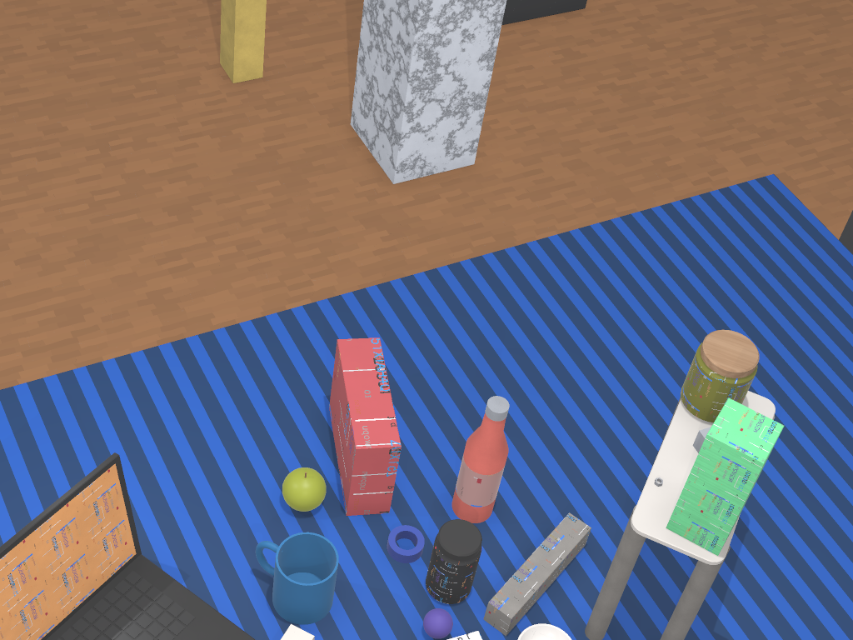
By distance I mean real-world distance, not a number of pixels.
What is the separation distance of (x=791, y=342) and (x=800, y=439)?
215 mm

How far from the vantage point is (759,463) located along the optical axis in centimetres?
149.9

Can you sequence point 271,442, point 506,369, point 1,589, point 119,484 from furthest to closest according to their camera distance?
point 506,369
point 271,442
point 119,484
point 1,589

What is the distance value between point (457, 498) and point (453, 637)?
0.708ft

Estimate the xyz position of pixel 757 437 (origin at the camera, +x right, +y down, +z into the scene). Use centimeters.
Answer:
(37.0, 13.1, 152.0)

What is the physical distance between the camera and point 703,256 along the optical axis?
2423 mm

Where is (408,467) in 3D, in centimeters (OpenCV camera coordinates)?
(-2.7, 21.9, 201.3)

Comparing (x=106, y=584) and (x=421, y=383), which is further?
(x=421, y=383)

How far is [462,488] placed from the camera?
1.92m

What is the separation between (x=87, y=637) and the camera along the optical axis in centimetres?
174.2

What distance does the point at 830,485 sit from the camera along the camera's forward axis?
2.09 meters

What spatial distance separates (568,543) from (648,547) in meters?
0.14

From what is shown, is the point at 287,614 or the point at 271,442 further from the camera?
the point at 271,442

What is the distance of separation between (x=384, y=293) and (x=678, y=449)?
2.250 ft

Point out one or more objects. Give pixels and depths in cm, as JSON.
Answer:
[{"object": "box", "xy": [536, 574], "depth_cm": 185.8}]

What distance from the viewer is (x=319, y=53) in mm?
3869

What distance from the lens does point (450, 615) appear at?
1.81 meters

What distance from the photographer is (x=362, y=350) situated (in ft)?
6.40
